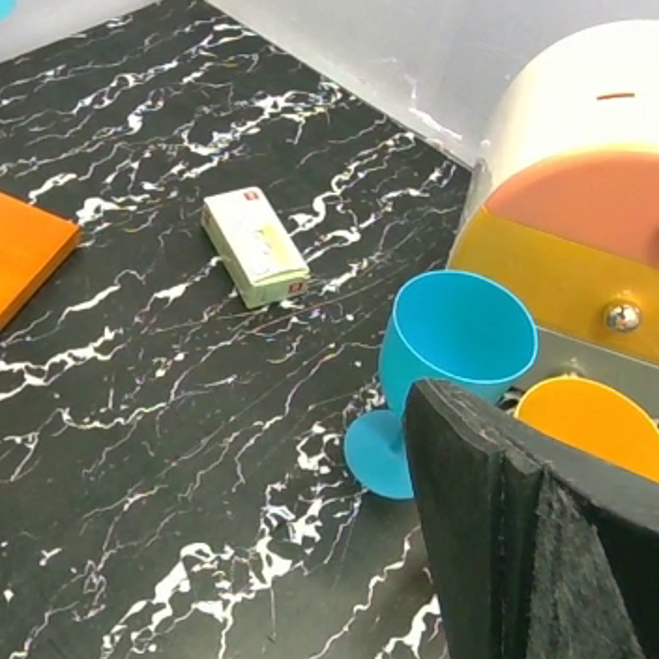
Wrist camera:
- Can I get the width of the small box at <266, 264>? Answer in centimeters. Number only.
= 5.9
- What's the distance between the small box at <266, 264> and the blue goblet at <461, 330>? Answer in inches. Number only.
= 7.7
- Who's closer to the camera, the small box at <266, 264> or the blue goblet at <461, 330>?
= blue goblet
